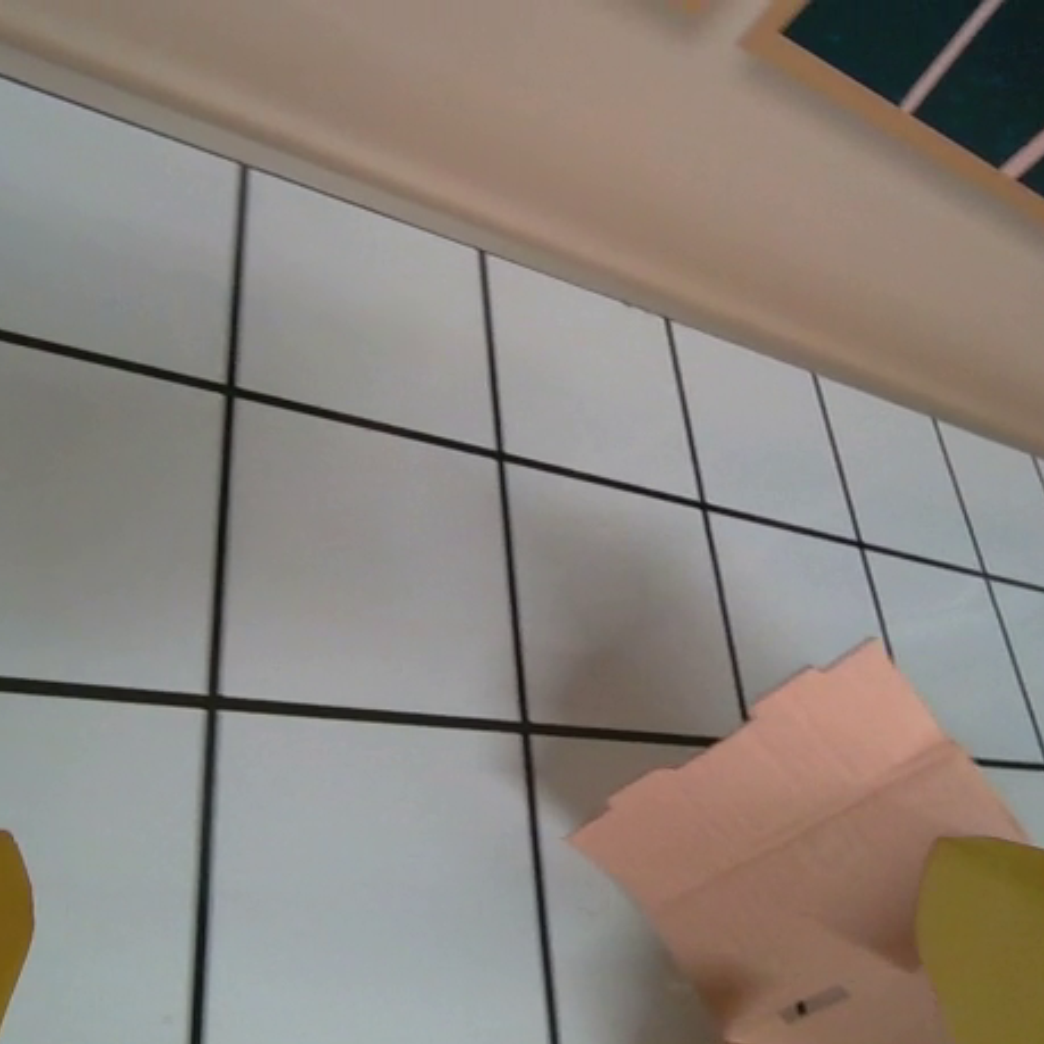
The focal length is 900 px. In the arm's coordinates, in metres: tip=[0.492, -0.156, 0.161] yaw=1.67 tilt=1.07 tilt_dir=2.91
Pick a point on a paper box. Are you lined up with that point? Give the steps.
Paper box: at (774, 854)
Spot straight below the gripper: (138, 975)
Error right in the picture ≈ 0.143 m
Error up in the picture ≈ 0.031 m
Picture right, in the arm's axes = (cos(yaw), sin(yaw)) = (cos(1.67), sin(1.67)) = (-0.099, 0.995)
Picture up, in the arm's axes = (-sin(yaw), cos(yaw)) = (-0.995, -0.099)
Move = error right * picture right + error up * picture up = 0.143 * (-0.099, 0.995) + 0.031 * (-0.995, -0.099) = (-0.045, 0.139) m
New position = tip + move = (0.492, -0.156) + (-0.045, 0.139) = (0.447, -0.017) m
Distance to move = sqrt((-0.045)^2 + 0.139^2) = 0.146 m
Lined up (within 0.02 m)? 0.146 >= 0.02, so no
